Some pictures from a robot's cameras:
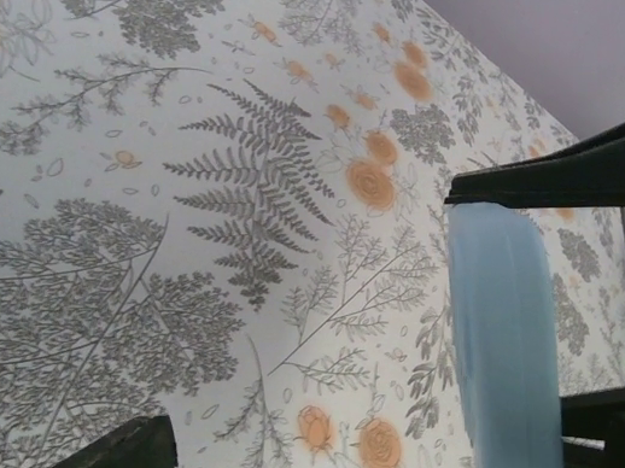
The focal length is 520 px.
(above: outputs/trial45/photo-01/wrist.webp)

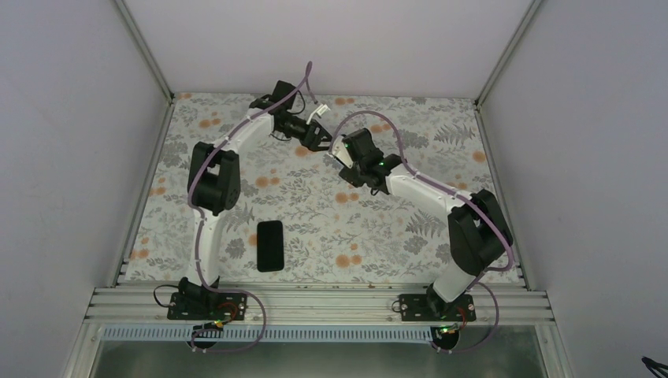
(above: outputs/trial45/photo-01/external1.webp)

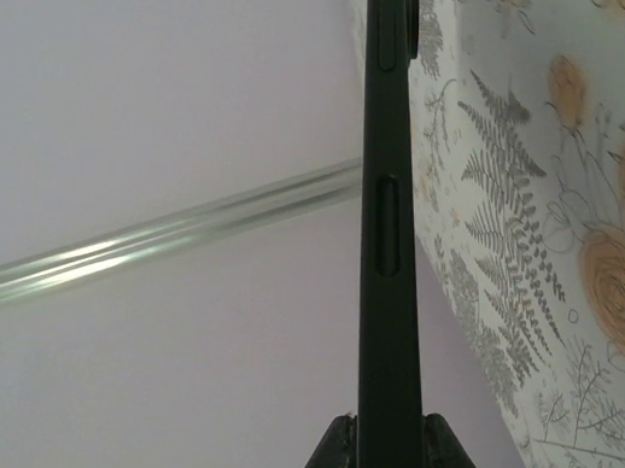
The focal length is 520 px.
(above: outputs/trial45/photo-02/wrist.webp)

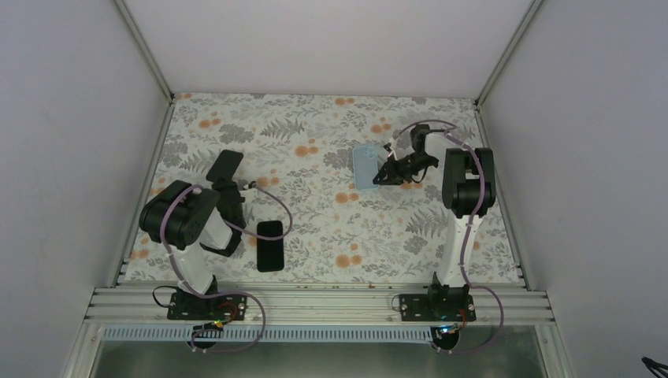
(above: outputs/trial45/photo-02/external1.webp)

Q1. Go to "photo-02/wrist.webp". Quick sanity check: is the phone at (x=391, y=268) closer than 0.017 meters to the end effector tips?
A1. No

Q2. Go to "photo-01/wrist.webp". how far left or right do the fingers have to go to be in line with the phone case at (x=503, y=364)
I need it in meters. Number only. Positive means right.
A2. 0.018

